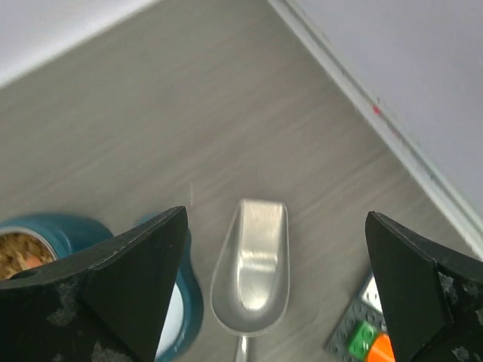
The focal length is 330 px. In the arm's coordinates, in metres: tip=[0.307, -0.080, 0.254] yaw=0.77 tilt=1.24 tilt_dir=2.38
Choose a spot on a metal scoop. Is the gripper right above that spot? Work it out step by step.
Metal scoop: at (250, 282)
Going straight down, the gripper lands at: (300, 269)
Error right in the picture ≈ -0.057 m
Error up in the picture ≈ -0.014 m
Picture right, in the arm's axes = (cos(yaw), sin(yaw)) = (cos(0.77), sin(0.77)) = (0.718, 0.696)
Picture up, in the arm's axes = (-sin(yaw), cos(yaw)) = (-0.696, 0.718)
Move = error right · picture right + error up · picture up = -0.057 · (0.718, 0.696) + (-0.014) · (-0.696, 0.718) = (-0.031, -0.050) m
New position = tip + move = (0.307, -0.080) + (-0.031, -0.050) = (0.276, -0.130) m
Distance to move = √((-0.031)² + (-0.050)²) = 0.059 m
Lined up (within 0.02 m)? 0.059 ≥ 0.02, so no
